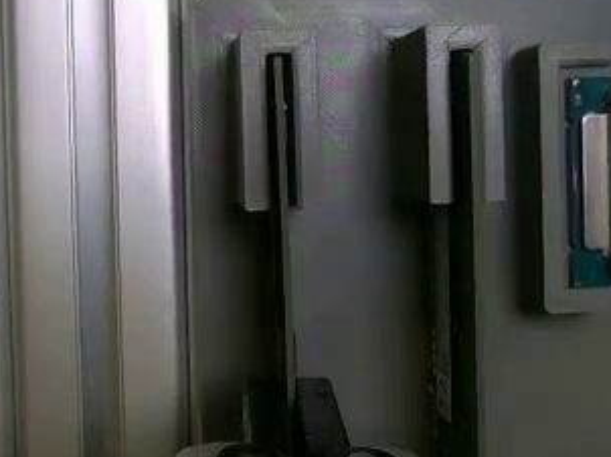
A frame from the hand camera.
**depth of the spot at pixel (x=209, y=134)
(A) 3.5 in
(B) 1.8 in
(C) 6.9 in
(D) 0.9 in**
C

**what is distance of the spot at pixel (x=19, y=332) to the camera
(A) 7.0 in
(B) 3.2 in**
A

**From where this photo was taken, how far away is the spot at pixel (x=235, y=31)?
(A) 1.4 in
(B) 4.0 in
(C) 2.4 in
(D) 6.7 in**
D

**Of the two, the spot at pixel (x=294, y=128) and the spot at pixel (x=577, y=255), which one is farther back?
(A) the spot at pixel (x=577, y=255)
(B) the spot at pixel (x=294, y=128)**
A

**I need to know: is the spot at pixel (x=39, y=94) over 10 in from the camera?
(A) Yes
(B) No**
B

**Find the distance between the spot at pixel (x=205, y=235) and the camera.
(A) 7.0 in
(B) 3.4 in**
A

**Distance between the spot at pixel (x=205, y=235) and the spot at pixel (x=209, y=134) please**
0.9 in

